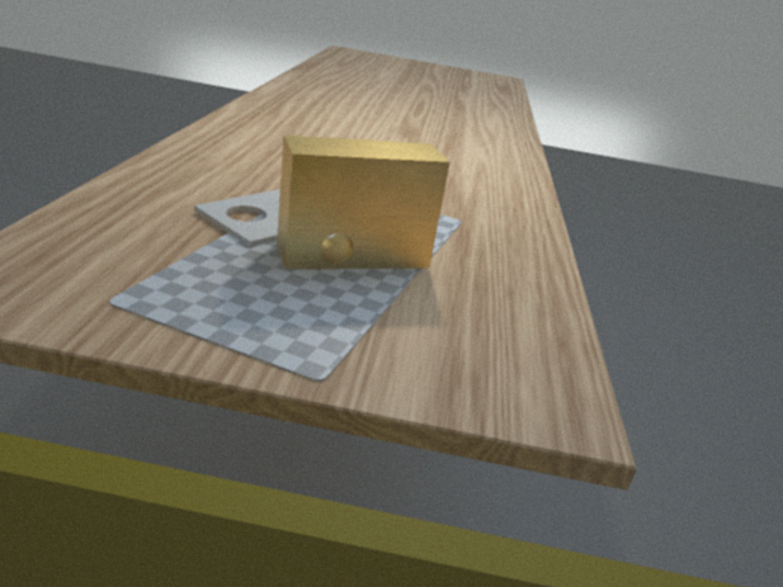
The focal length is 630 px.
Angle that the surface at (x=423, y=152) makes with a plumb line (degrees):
90°
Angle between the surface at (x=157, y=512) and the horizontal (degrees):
90°
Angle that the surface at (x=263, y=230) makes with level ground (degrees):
1°
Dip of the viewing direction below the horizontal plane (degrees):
29°
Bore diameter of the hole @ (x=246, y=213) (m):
0.053 m
